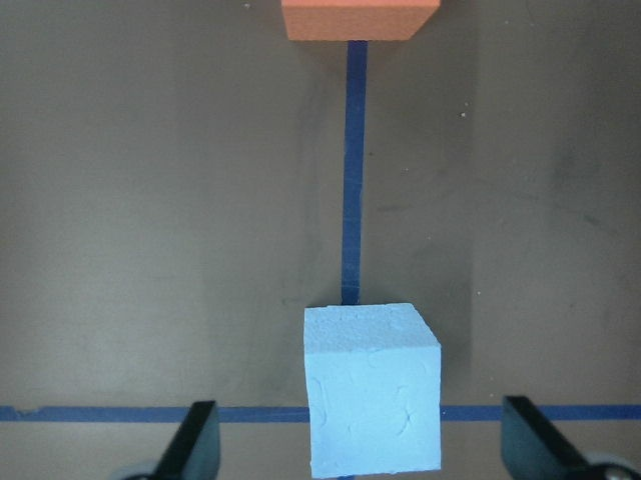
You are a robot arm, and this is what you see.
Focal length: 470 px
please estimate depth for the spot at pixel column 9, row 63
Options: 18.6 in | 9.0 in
9.0 in
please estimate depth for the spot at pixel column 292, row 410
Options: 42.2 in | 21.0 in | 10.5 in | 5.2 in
10.5 in
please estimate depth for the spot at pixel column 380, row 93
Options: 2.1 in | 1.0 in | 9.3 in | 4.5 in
9.3 in
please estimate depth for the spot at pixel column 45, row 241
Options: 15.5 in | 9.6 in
9.6 in
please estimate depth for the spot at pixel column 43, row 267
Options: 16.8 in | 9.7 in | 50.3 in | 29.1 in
9.7 in
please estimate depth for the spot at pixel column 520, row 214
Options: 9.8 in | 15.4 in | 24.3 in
9.8 in
